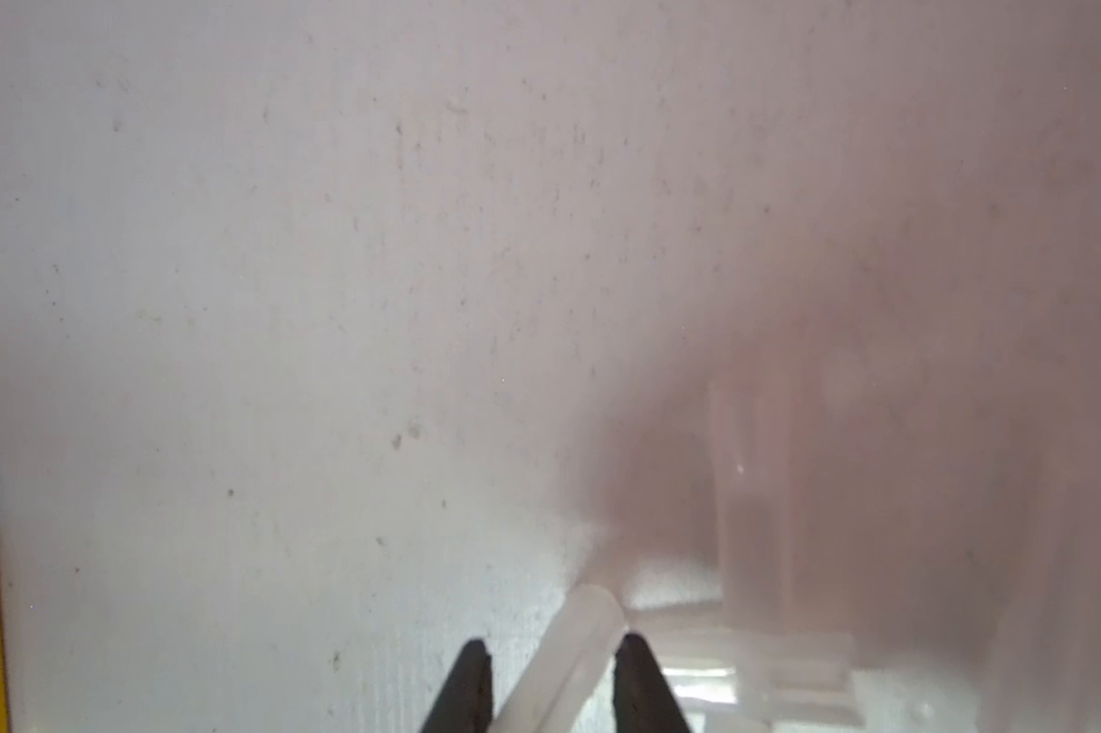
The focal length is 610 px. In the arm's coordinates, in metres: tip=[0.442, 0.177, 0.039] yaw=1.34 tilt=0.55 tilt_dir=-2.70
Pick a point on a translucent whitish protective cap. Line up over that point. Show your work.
Translucent whitish protective cap: pixel (530, 727)
Where the gripper would land: (613, 590)
Error right in the image: about -0.008 m
Error up in the image: about -0.014 m
Image right, in the arm's axes = (cos(yaw), sin(yaw)) = (cos(1.34), sin(1.34)) = (0.229, 0.973)
Image up, in the arm's axes = (-sin(yaw), cos(yaw)) = (-0.973, 0.229)
Move = error right * image right + error up * image up = -0.008 * (0.229, 0.973) + (-0.014) * (-0.973, 0.229) = (0.012, -0.011) m
Goal = tip + move = (0.442, 0.177) + (0.012, -0.011) = (0.454, 0.166) m
Length of the move = sqrt(0.012^2 + (-0.011)^2) = 0.016 m
Lined up before the move (within 0.02 m)? 0.016 < 0.02, so yes
